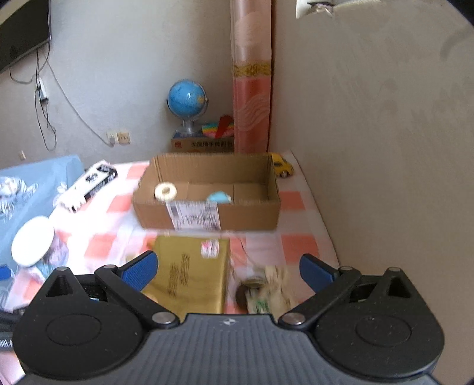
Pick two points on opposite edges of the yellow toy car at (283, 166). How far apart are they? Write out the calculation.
Actual size ≈ 5.4 cm
Opposite edges: (279, 153), (286, 177)
Size in pixels = √((286 − 279)² + (177 − 153)²) = 25 px
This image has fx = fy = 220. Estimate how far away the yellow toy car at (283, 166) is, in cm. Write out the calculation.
Depth = focal length × actual size ÷ size in pixels = 220 × 5.4 ÷ 25 = 47.5 cm
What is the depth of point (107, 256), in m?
0.313
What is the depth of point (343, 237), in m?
0.294
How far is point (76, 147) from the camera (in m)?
1.300
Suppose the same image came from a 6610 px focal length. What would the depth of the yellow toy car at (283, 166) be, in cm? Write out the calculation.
Depth = focal length × actual size ÷ size in pixels = 6610 × 5.4 ÷ 25 = 1427.8 cm
